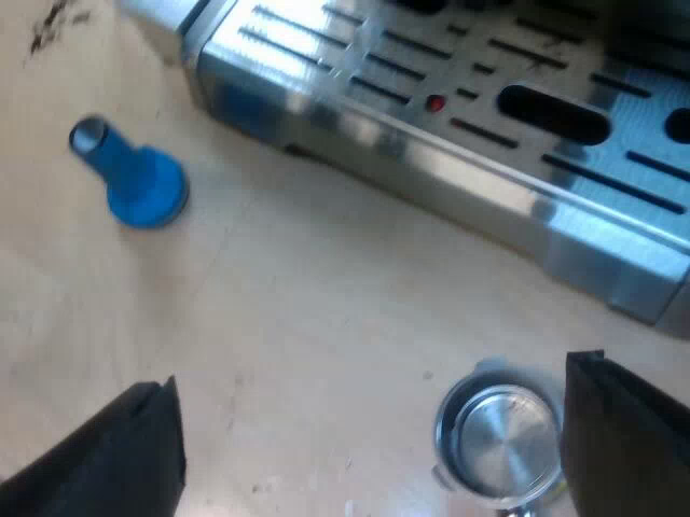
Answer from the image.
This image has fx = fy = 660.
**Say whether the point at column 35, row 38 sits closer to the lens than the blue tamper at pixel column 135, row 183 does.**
No

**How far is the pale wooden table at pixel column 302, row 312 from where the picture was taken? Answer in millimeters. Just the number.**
373

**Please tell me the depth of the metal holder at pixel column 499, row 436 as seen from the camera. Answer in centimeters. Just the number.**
31.2

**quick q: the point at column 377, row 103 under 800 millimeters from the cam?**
Yes

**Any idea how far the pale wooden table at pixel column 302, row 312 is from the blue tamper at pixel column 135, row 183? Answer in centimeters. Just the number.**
12.6

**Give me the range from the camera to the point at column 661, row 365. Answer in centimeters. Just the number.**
32.2

